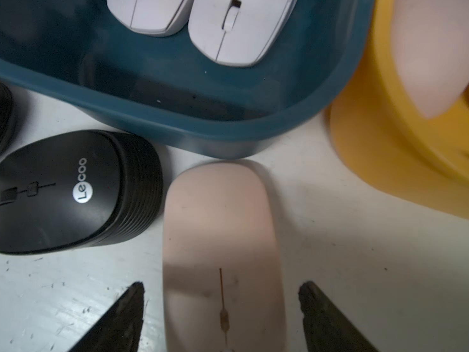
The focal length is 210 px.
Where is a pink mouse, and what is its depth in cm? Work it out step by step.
Location: (216, 220)
Edge pixels: (162, 268), (280, 261)
Size in pixels = √((280 − 162)² + (268 − 261)²) = 118 px
True size ≈ 5.5 cm
Depth = focal length × true size ÷ size in pixels = 210 × 5.5 ÷ 118 = 9.8 cm
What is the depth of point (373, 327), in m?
0.11
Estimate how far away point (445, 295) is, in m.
0.12
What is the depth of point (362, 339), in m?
0.06
